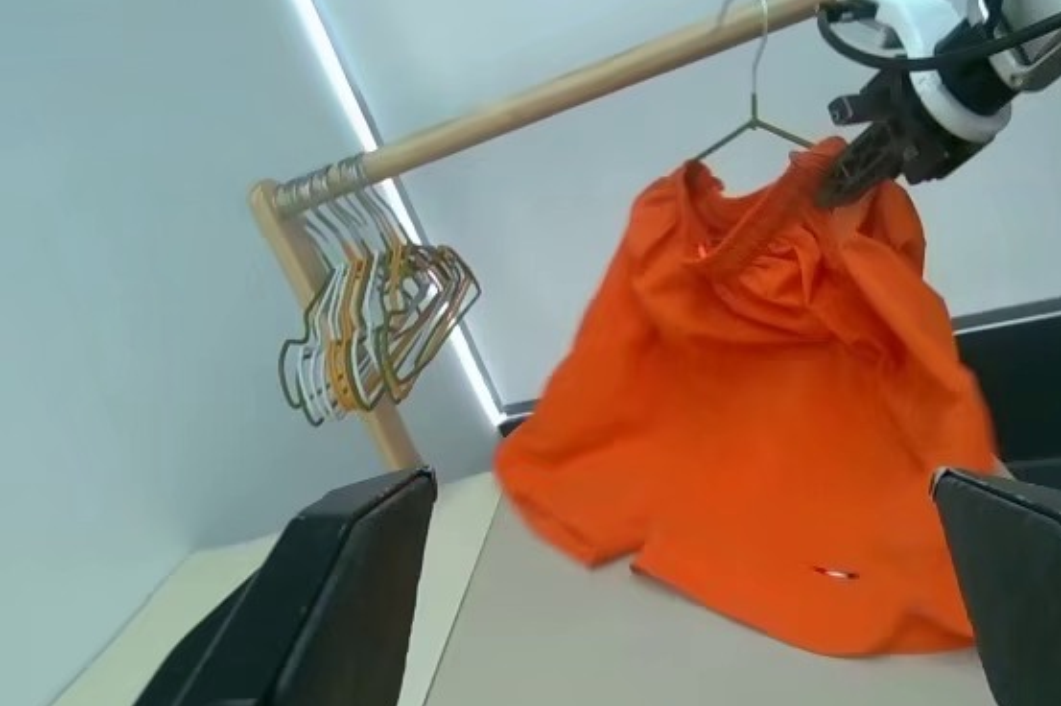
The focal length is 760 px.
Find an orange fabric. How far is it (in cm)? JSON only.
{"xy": [760, 396], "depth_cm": 52.3}
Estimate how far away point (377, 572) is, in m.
0.080
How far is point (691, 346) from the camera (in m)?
0.517
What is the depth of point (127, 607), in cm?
68.1
